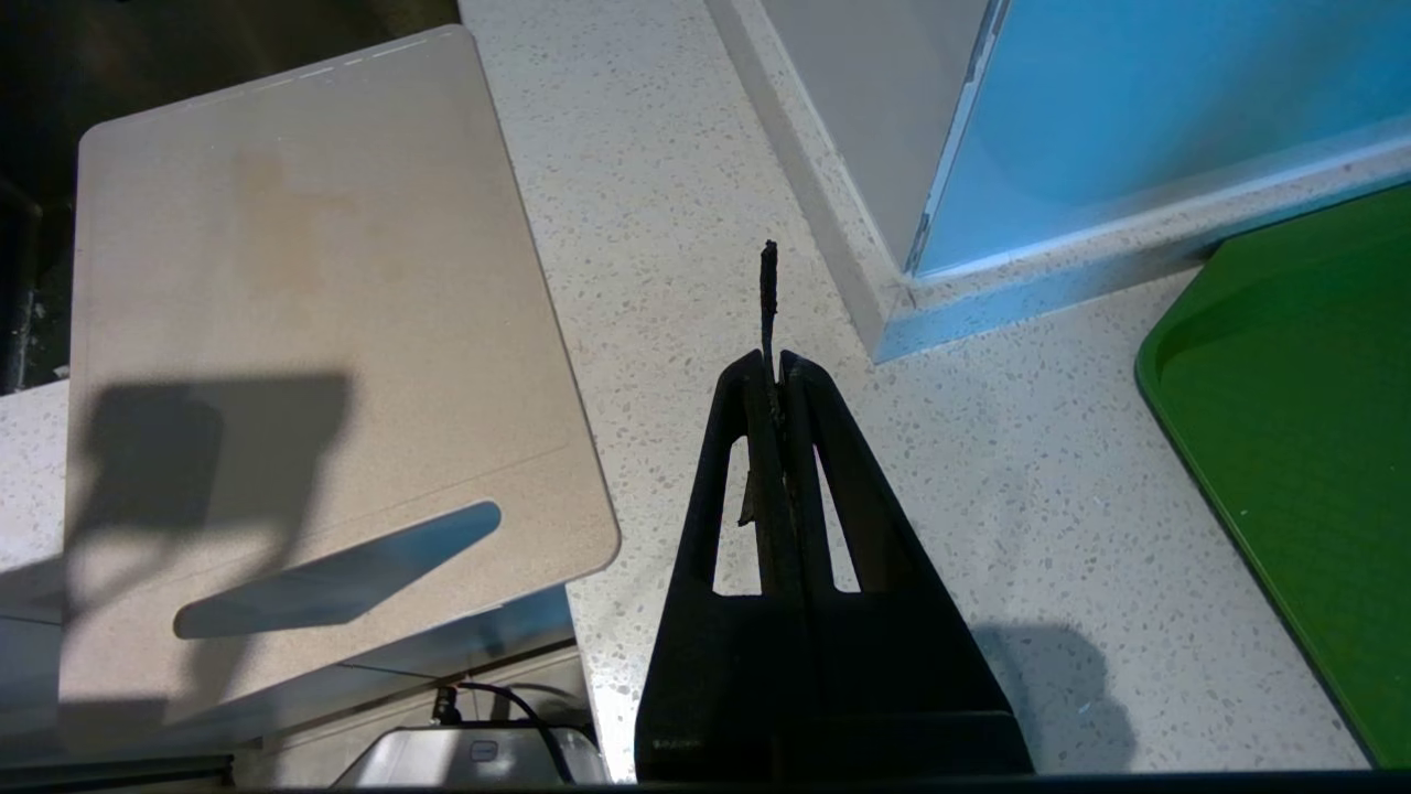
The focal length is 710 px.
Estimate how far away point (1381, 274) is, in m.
0.358
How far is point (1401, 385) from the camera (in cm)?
34.0
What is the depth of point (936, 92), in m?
0.249
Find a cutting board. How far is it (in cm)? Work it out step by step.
Position in the image: (310, 364)
Edges: (67, 445), (551, 302)
Size in pixels = sqrt((551 - 67)^2 + (445 - 302)^2) = 505 px
Real size: about 26.4 cm
Distance from the camera = focal length * real size / size in pixels = 710 * 26.4 / 505 = 37.1 cm
